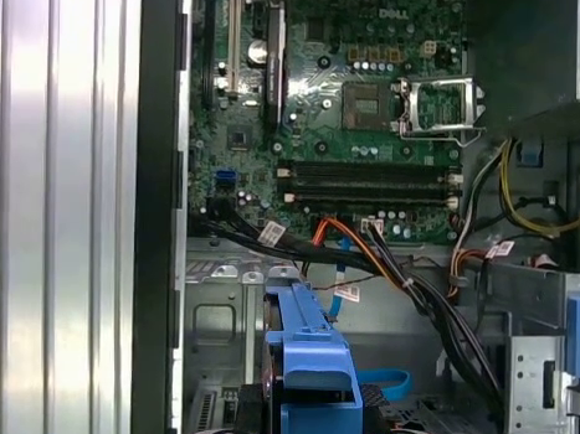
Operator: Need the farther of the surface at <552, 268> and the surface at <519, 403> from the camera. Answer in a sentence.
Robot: The more distant is the surface at <552, 268>.
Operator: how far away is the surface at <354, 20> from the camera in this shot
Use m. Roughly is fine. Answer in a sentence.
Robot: It's 0.44 m away.
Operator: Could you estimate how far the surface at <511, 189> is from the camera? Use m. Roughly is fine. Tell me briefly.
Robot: Maybe 0.46 m.
